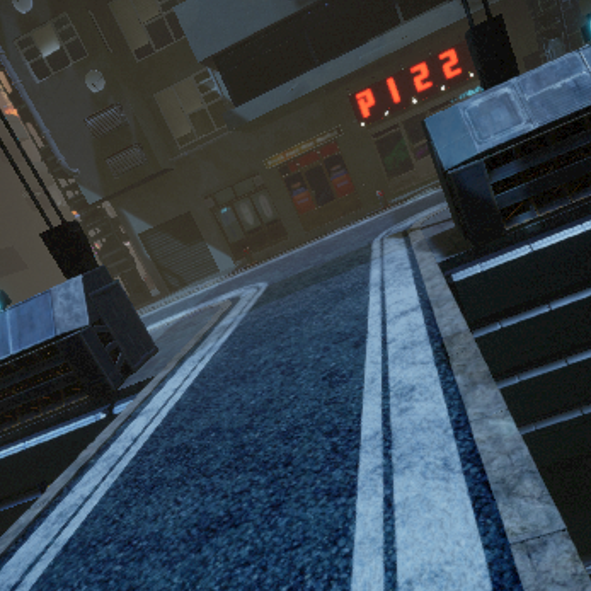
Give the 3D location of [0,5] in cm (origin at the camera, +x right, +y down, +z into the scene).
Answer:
(-900, -881, 1904)

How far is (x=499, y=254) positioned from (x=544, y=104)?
2.18 m

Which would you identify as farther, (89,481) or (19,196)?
(19,196)

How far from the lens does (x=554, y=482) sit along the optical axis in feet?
28.7

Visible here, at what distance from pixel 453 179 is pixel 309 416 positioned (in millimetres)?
4671

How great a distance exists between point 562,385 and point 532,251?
7.29 feet

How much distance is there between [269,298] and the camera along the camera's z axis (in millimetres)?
11726

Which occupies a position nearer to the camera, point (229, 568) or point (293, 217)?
point (229, 568)

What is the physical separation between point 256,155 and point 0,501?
13978 millimetres

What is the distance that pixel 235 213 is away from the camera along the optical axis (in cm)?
2146

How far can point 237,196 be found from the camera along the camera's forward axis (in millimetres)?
21232

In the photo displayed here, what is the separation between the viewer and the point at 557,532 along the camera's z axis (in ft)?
7.78

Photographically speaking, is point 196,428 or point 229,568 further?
point 196,428

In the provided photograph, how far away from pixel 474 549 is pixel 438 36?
1755cm

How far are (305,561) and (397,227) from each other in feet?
36.5

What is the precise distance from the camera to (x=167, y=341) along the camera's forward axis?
40.2ft

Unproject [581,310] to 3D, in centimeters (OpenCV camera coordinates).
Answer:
(427, 24, 776)

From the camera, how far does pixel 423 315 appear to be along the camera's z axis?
636cm

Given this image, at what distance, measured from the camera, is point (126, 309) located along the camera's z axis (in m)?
11.2

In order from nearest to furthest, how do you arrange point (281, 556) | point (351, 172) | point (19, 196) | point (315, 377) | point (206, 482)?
point (281, 556) < point (206, 482) < point (315, 377) < point (351, 172) < point (19, 196)

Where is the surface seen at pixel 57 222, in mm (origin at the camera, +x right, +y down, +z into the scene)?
(-14921, -4379, 37032)

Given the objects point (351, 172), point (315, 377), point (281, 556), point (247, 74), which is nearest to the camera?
point (281, 556)

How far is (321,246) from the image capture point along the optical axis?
16.4m
